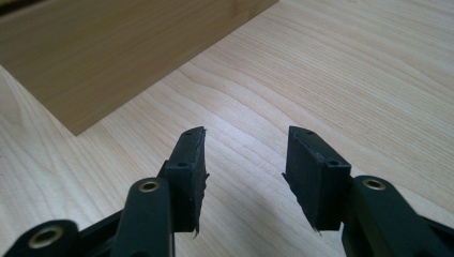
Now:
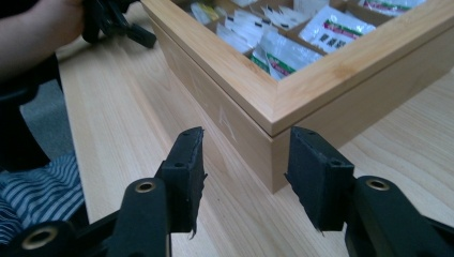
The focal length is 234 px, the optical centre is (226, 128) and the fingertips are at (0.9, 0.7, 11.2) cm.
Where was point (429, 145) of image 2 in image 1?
[252, 63]
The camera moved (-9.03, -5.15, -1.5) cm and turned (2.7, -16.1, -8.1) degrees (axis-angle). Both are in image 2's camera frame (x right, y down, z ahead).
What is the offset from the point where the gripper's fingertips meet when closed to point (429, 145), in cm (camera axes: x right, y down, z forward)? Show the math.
In image 1: (252, 63)
Lens distortion: small
With the camera's turn undone = (252, 63) rotated by (-2.7, 16.1, 8.1) degrees = (331, 80)
Shift in x = 331 - 429 = -98 px
Pixels from centre = 331 - 226 = 105 px
Depth = (focal length × move right - pixels from centre × move ahead) / shift = (234 × (-9.03) - 105 × (-1.5)) / (-98) = (-2113.02 - (-157.5)) / (-98) = -1955.52 / (-98) = 20.0 cm
Right of the camera ≈ 17.6 cm
Down from the camera ≈ 1.4 cm
From the fingertips = (right, down, depth) - fingertips = (17.6, 1.4, 20.0) - (0.9, 0.7, 11.2) = (16.7, 0.7, 8.8) cm
If I closed now, would that point be between the fingertips? no
